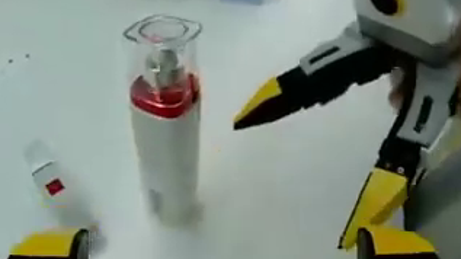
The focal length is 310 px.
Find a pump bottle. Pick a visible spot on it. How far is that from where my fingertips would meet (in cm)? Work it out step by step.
Where the fingertips would meet: at (207, 219), depth ≈ 12.4 cm
Pump bottle: at (165, 120), depth ≈ 18.0 cm
Forward = object depth − fingertip depth = 18.0 − 12.4 = 5.6 cm
Right of the fingertips ≈ -2.6 cm
Down from the fingertips ≈ -3.9 cm
Straight-line distance = √(forward² + right² + down²) = √(5.6² + (-2.6)² + (-3.9)²) = 7.3 cm
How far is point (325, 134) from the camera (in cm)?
36.1
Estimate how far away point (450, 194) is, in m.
0.222
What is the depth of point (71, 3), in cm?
71.0
